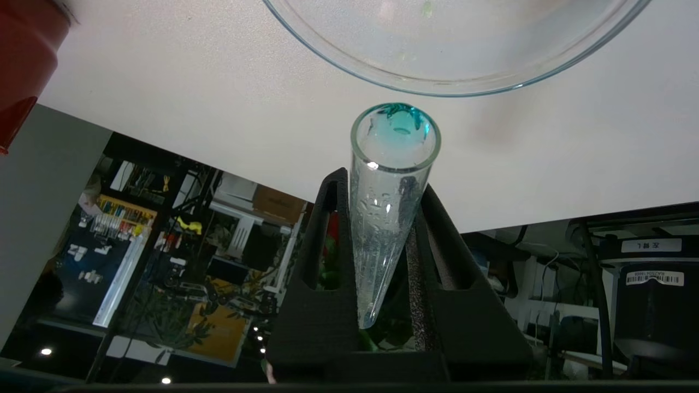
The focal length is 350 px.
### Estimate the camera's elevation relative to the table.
10.9 cm

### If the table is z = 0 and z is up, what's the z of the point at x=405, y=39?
2.4 cm

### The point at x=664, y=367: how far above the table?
9.1 cm

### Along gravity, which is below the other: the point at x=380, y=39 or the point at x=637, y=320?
The point at x=380, y=39

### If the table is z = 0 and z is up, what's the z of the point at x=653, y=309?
5.4 cm

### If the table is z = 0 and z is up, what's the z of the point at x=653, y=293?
4.2 cm

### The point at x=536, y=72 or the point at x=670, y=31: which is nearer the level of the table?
The point at x=670, y=31

